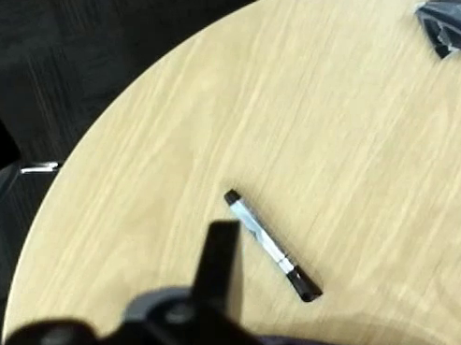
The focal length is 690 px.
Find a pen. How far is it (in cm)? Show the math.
Position in the image: (270, 239)
Opposite edges: (225, 193), (315, 299)
Size in the image = √((315 − 225)² + (299 − 193)²) = 139 px
True size ≈ 13.6 cm
Distance = focal length × true size ÷ size in the image = 690 × 13.6 ÷ 139 = 67.5 cm
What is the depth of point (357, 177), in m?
0.66
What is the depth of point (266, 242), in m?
0.67
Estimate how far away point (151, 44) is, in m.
1.36
